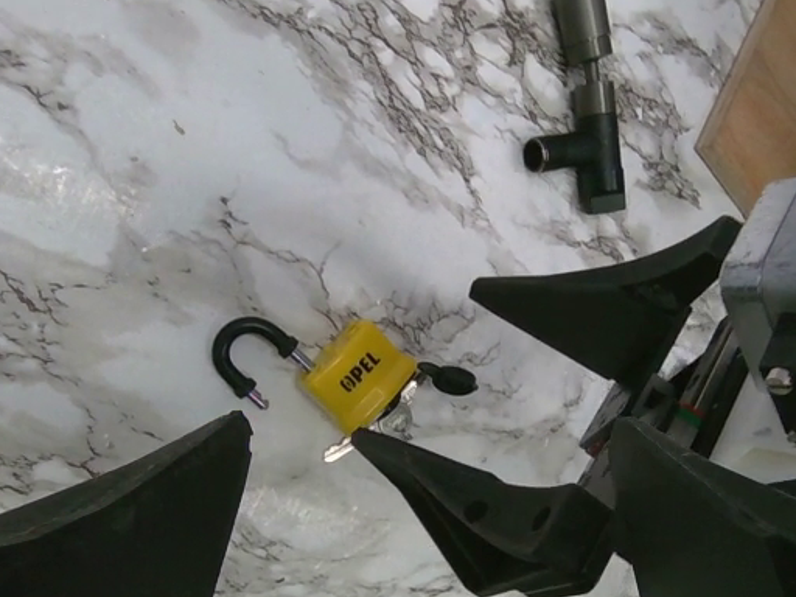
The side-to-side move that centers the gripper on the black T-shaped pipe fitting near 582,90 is 8.1 cm right.
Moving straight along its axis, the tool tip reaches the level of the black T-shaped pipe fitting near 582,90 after 26.3 cm.
